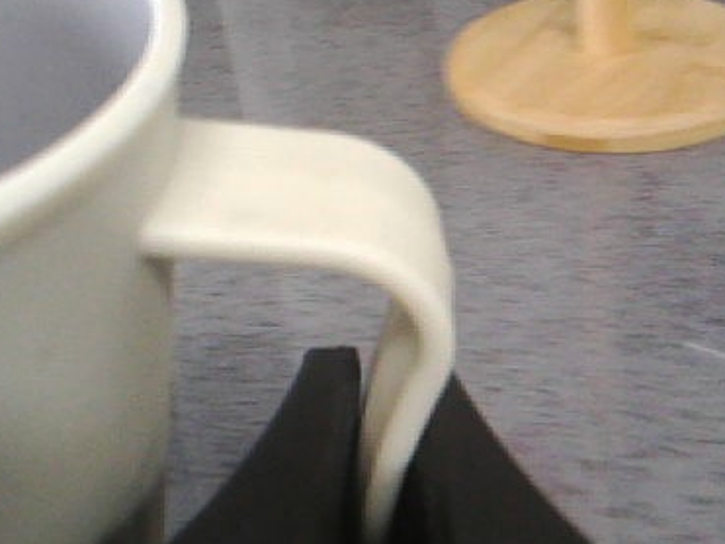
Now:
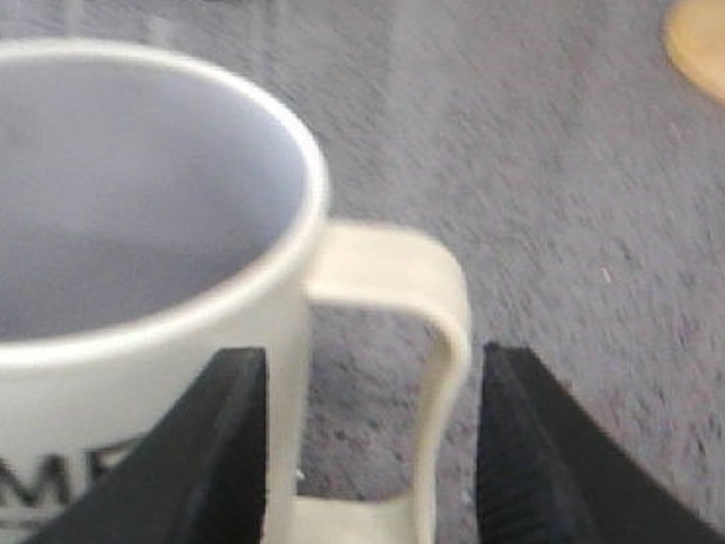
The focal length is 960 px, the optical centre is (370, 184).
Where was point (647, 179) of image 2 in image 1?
hidden
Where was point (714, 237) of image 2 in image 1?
[473, 283]
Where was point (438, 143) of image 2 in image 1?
hidden
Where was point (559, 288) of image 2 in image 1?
hidden
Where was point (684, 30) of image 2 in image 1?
[462, 64]
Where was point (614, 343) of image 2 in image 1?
hidden
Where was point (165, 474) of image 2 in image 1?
on the gripper
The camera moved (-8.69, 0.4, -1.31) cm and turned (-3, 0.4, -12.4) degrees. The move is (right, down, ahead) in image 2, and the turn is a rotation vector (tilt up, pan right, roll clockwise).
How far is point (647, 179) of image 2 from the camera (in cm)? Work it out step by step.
Same point in image 1: hidden, so can't triangulate
Depth by eye: about 33.6 cm
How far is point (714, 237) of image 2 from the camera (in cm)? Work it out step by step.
Same point in image 1: (473, 283)
Lens distortion: small
Without the rotation = (473, 283) rotated by (3, -0.4, 12.4) degrees = (448, 252)
Parallax in x = 448 - 714 = -266 px
Pixels from centre = 448 - 370 = 78 px
Depth = (focal length * move right - pixels from centre * move ahead) / parallax = (960 * (-8.69) - 78 * (-1.31)) / (-266) = (-8342.4 - (-102.18)) / (-266) = -8240.22 / (-266) = 31.0 cm
